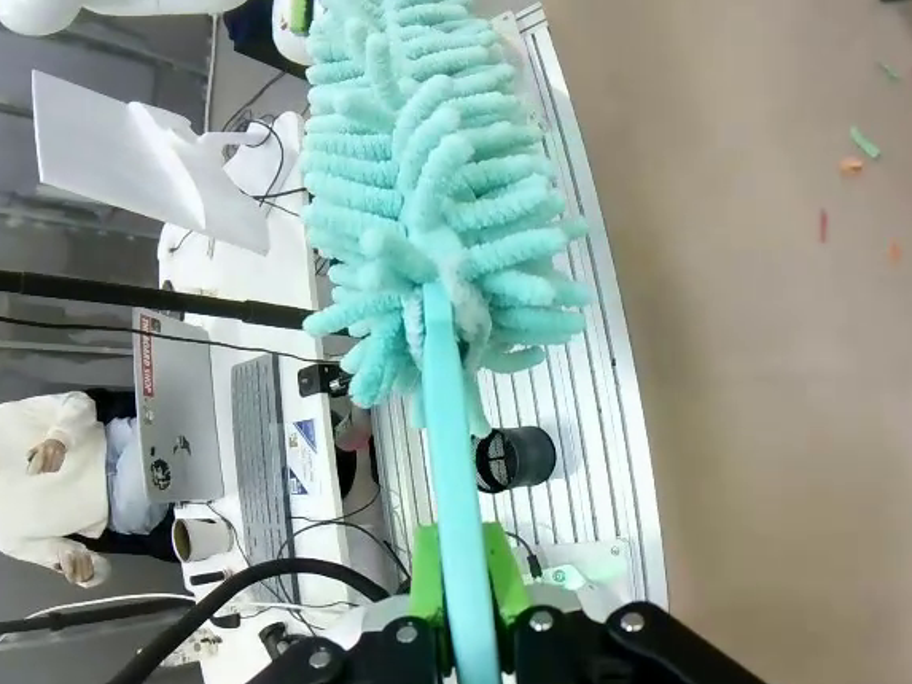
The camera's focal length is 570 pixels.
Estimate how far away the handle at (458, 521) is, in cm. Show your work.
Real size: about 1.0 cm
Edges: (438, 524), (480, 519)
Size in pixels = sqrt((480 - 438)^2 + (524 - 519)^2) = 42 px
Distance = focal length * real size / size in pixels = 570 * 1.0 / 42 = 13.6 cm
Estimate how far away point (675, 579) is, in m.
0.50
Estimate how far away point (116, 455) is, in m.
1.43
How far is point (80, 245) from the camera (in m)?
2.39
